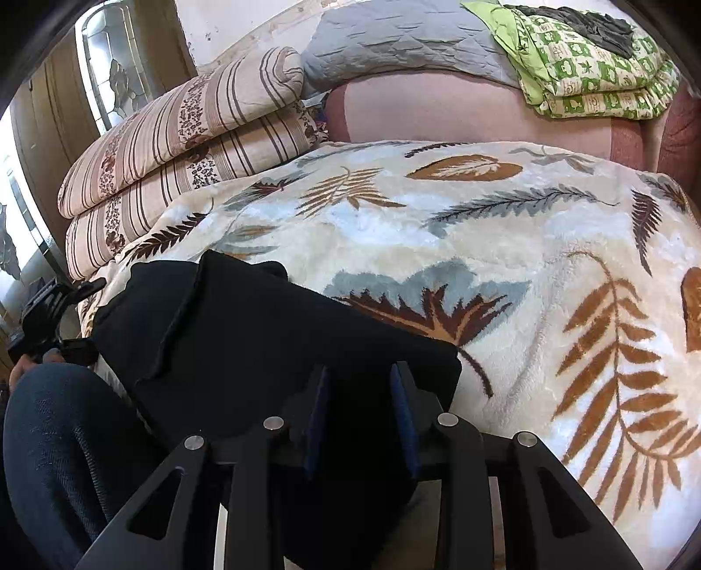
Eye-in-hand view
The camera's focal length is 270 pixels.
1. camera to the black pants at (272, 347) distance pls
14.4 cm
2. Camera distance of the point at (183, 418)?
13.5 cm
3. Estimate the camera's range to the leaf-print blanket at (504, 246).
19.4 cm
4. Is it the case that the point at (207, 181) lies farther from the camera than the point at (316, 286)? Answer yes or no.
Yes
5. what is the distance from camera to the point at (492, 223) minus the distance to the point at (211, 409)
8.4 cm
